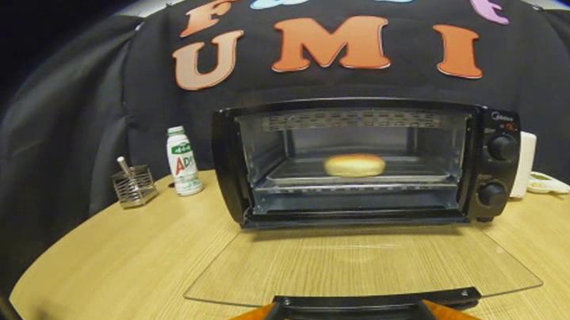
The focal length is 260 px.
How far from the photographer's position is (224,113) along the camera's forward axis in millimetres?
297

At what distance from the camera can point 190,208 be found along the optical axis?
1.635ft

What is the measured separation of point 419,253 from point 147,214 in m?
0.532

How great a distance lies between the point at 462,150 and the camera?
0.255m

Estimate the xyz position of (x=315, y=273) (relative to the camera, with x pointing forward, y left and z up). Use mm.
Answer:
(231, -26, -128)

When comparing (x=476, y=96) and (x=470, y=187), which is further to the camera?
(x=476, y=96)

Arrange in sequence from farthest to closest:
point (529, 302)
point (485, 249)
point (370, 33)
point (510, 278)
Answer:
1. point (370, 33)
2. point (485, 249)
3. point (510, 278)
4. point (529, 302)

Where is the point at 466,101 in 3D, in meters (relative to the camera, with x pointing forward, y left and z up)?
(0.733, -0.602, 0.281)

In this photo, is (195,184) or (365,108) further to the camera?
(195,184)

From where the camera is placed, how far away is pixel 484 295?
0.480 ft

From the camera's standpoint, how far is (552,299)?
0.341 feet

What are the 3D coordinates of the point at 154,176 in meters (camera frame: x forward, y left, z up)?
(1.184, 0.663, -0.048)

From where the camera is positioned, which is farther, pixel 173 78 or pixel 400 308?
pixel 173 78

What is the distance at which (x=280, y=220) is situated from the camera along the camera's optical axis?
0.322 m

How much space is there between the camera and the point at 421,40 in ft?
2.398

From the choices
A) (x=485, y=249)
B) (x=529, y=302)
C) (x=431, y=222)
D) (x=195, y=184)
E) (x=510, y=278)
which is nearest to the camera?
(x=529, y=302)

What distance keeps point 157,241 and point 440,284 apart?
1.291ft

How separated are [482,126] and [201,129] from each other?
3.281 ft

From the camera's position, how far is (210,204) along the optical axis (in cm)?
50.2

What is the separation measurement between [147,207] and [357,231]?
1.664 feet

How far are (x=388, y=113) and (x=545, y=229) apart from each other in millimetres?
314

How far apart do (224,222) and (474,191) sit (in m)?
0.365

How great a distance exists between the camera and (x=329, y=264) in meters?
0.245
